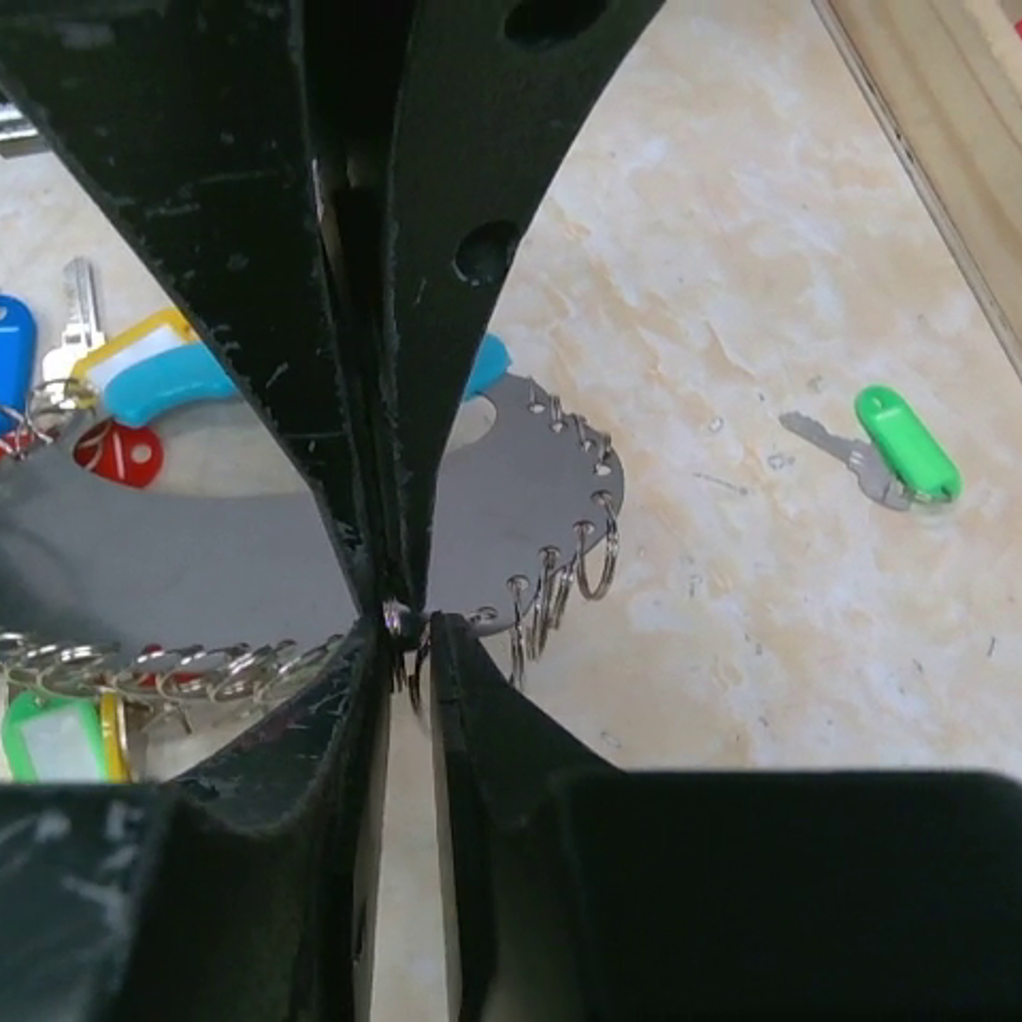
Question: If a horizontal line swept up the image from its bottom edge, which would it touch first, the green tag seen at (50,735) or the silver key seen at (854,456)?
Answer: The green tag

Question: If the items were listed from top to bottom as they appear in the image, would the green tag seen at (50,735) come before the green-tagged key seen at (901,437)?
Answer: No

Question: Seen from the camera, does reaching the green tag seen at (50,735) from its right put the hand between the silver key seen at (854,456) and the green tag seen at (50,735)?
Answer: Yes

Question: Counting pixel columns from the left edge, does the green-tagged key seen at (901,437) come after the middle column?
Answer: Yes

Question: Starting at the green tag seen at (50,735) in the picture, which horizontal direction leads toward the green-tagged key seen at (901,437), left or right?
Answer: Right

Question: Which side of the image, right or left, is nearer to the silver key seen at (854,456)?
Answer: Right

